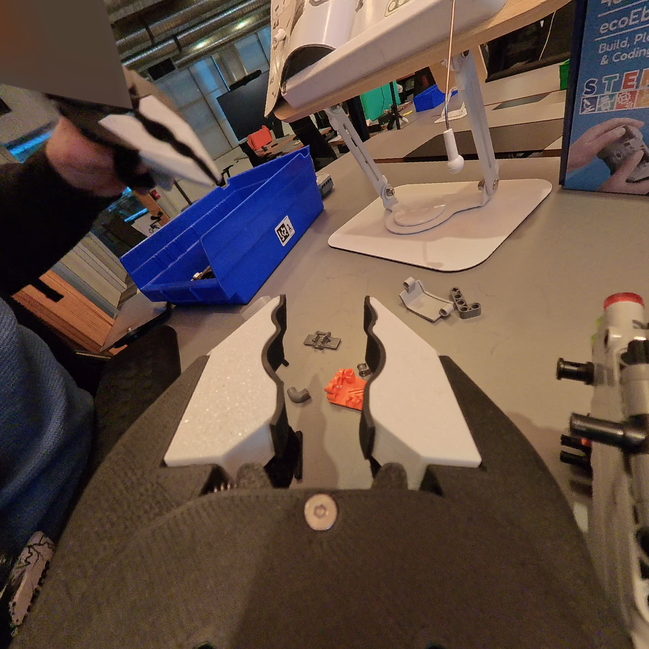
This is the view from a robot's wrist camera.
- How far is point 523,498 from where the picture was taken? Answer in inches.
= 2.2
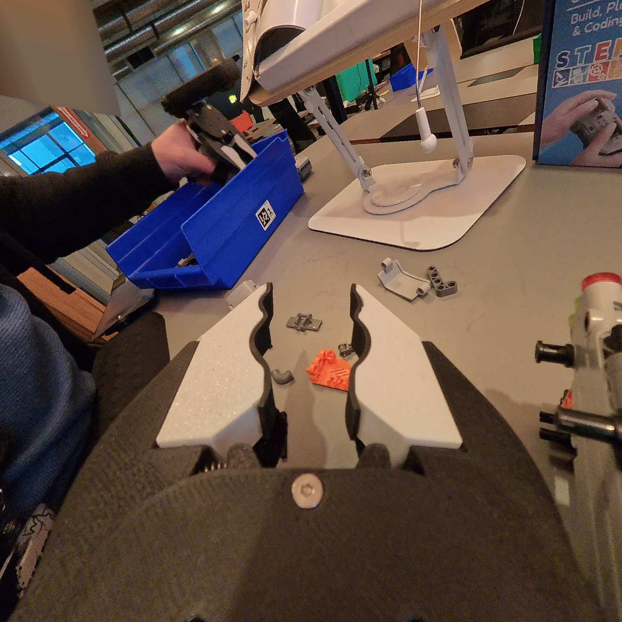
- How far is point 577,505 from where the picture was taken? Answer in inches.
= 4.3
